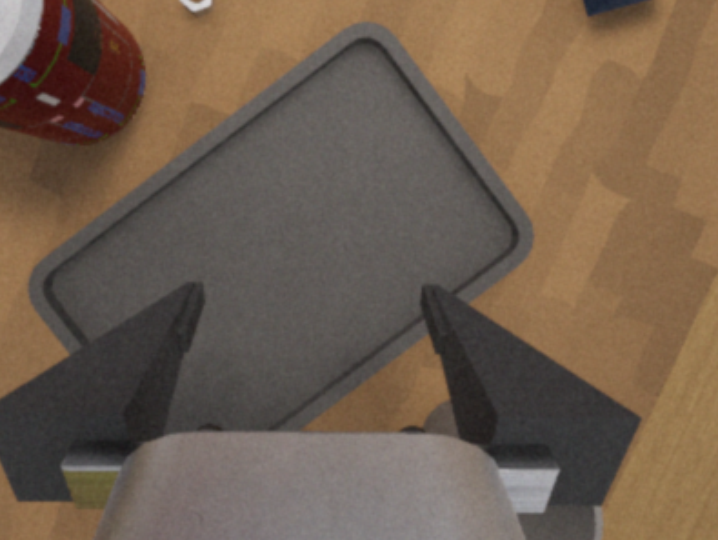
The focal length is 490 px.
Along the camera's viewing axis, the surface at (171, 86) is 25 cm out.
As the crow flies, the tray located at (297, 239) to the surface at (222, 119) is 8 cm.
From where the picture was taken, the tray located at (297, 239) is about 27 cm away.
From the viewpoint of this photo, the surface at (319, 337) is 27 cm away.
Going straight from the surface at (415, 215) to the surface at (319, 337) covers 8 cm.
